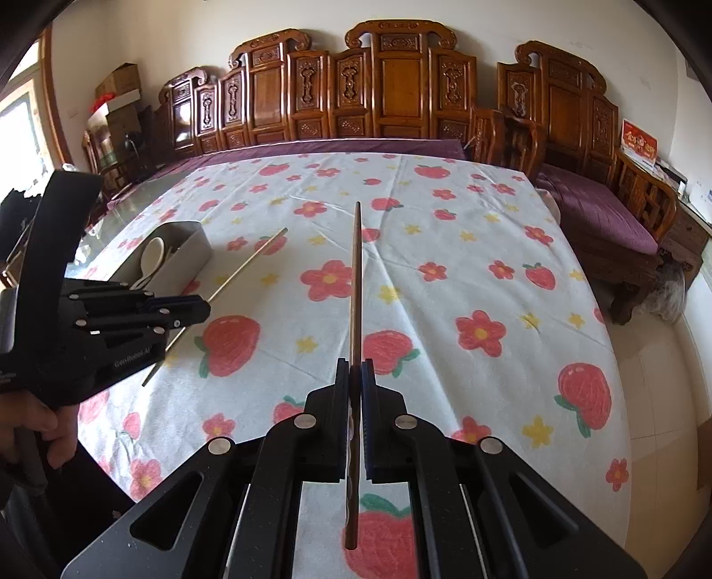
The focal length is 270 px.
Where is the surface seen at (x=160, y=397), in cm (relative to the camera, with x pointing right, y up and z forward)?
(-20.7, -10.3, 22.6)

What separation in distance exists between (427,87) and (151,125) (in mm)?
1955

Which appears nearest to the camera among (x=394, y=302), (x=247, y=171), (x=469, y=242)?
(x=394, y=302)

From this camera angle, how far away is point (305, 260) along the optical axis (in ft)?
1.161

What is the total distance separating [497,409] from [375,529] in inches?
5.57

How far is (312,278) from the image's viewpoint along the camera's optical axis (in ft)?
1.080

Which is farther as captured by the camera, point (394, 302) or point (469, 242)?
point (469, 242)

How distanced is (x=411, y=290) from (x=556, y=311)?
184mm

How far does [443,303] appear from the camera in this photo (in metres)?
0.288

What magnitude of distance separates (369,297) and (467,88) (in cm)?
122.5

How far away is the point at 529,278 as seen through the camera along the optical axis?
0.304 metres

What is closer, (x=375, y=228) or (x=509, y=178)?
(x=375, y=228)

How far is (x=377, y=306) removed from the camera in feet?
0.955

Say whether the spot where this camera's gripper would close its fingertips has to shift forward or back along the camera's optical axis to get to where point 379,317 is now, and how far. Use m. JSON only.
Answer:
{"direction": "forward", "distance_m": 0.152}

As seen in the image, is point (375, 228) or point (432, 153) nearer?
point (375, 228)

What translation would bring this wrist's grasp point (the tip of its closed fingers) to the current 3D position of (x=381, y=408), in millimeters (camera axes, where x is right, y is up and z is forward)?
(8, -1, -40)

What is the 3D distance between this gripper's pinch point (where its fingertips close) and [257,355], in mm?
164

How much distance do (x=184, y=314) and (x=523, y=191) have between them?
2.066ft

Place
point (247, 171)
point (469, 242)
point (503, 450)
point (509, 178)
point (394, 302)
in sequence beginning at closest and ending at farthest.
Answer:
point (503, 450) < point (394, 302) < point (469, 242) < point (509, 178) < point (247, 171)

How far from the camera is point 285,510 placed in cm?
4.7

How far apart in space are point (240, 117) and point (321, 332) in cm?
156.3

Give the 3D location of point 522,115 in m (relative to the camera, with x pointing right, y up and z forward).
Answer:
(0.773, 0.853, 0.869)

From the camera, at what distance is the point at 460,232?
1.236 ft

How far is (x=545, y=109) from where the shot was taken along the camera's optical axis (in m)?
0.800

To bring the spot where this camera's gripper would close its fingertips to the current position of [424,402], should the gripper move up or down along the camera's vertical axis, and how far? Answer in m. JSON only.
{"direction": "down", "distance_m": 0.050}

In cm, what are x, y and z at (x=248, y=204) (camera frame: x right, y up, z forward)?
(-21.0, 18.9, 48.9)

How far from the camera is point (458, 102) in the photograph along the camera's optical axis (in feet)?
3.075
